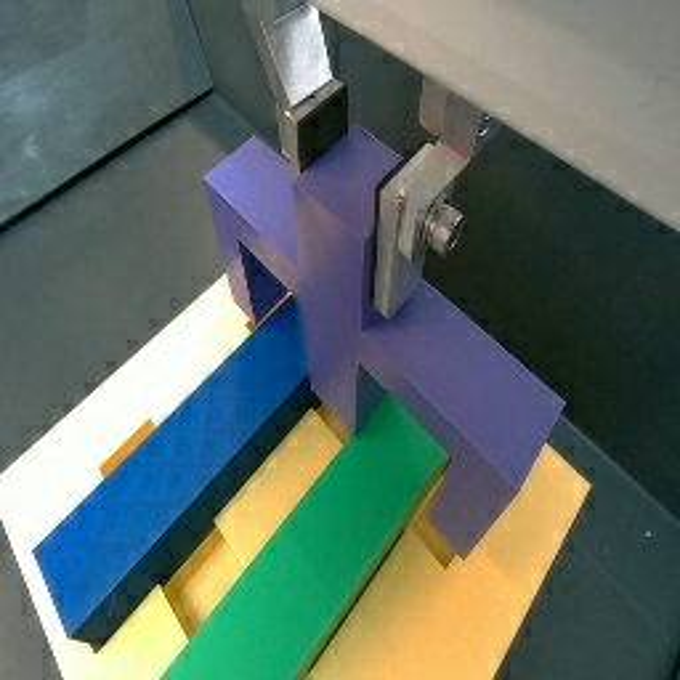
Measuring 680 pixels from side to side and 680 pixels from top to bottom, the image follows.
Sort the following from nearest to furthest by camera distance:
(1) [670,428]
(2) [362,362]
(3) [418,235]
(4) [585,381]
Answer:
1. (3) [418,235]
2. (2) [362,362]
3. (1) [670,428]
4. (4) [585,381]

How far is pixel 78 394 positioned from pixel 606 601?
0.367 metres

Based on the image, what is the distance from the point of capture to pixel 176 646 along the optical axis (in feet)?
0.617

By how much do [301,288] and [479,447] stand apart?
80mm

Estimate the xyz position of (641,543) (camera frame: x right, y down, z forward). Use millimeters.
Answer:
(192, 95, 256)

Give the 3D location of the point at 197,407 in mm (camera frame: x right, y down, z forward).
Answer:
(-68, 26, 210)

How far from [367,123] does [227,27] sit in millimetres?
180

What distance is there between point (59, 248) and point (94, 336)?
0.092 meters

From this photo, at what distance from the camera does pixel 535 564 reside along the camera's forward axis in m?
0.201

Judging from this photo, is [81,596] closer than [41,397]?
Yes

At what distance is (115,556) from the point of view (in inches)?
7.05

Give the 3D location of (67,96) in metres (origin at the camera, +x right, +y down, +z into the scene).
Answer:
(-0.259, -0.178, 0.401)

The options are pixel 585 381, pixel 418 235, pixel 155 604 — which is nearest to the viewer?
pixel 418 235

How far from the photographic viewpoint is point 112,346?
0.324 metres

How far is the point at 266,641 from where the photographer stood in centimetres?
16.5

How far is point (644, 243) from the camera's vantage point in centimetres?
22.0

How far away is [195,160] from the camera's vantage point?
1.374 feet

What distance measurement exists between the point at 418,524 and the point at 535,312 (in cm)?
14.5

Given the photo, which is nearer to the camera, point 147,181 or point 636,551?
point 636,551

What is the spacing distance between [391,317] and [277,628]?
105mm

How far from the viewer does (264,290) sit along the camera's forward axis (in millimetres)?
229

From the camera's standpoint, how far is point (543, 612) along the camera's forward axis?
0.241 meters

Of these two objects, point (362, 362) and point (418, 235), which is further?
point (362, 362)
